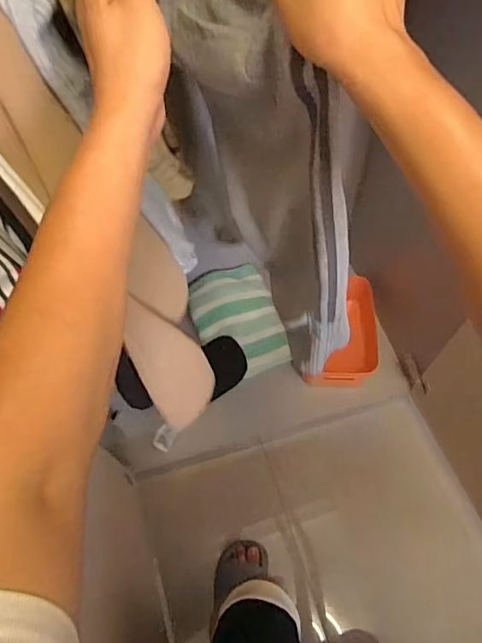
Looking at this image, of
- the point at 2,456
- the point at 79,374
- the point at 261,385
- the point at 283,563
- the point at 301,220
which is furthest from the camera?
the point at 283,563

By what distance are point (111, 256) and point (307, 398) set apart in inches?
45.85

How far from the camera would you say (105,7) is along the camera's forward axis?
303 mm

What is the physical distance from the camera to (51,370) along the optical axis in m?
0.294

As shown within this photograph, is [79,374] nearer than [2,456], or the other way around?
[2,456]

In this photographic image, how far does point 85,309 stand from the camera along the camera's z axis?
30.9 centimetres

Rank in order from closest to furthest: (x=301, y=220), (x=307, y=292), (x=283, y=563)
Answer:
1. (x=301, y=220)
2. (x=307, y=292)
3. (x=283, y=563)

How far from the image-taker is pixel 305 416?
1.444m

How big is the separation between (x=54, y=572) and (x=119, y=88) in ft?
0.998

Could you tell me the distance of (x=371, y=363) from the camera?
1.354m

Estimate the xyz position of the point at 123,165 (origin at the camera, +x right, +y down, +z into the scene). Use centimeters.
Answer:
(-7.9, -10.5, 32.1)

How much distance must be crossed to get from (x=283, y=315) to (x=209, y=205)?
0.253 metres

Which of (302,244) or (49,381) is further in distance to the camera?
(302,244)

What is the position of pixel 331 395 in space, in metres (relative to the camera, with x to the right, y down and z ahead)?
(0.266, 0.218, 1.406)

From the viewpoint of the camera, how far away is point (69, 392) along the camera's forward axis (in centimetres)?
30.3

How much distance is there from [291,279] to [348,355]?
28.51 inches

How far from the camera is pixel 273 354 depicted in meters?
1.383

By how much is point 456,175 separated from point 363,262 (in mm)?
1233

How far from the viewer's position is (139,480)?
1273 mm

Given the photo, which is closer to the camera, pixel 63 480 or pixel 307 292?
pixel 63 480

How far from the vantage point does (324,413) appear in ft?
4.698

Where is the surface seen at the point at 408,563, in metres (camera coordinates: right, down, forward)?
(0.502, 0.728, 1.432)

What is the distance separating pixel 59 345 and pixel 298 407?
3.920 ft
